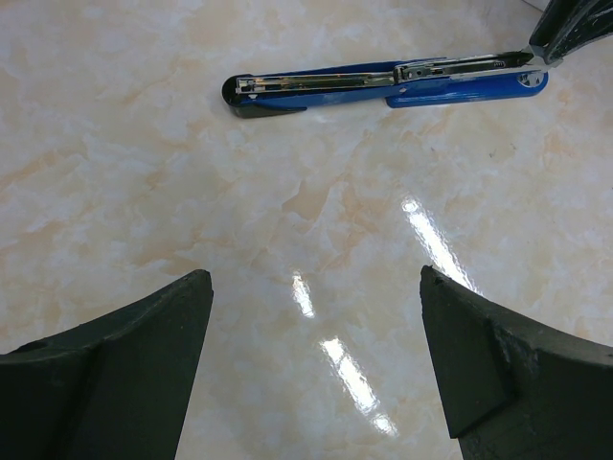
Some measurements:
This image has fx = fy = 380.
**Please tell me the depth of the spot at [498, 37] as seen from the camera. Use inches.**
Estimated at 13.7 in.

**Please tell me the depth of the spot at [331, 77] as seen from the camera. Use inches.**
Estimated at 11.9 in.

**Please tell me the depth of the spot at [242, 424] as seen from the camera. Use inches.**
Estimated at 11.0 in.

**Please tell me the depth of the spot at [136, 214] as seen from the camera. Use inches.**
Estimated at 11.6 in.

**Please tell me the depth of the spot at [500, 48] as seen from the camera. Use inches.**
Estimated at 13.6 in.

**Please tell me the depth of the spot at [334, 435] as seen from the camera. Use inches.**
Estimated at 11.2 in.

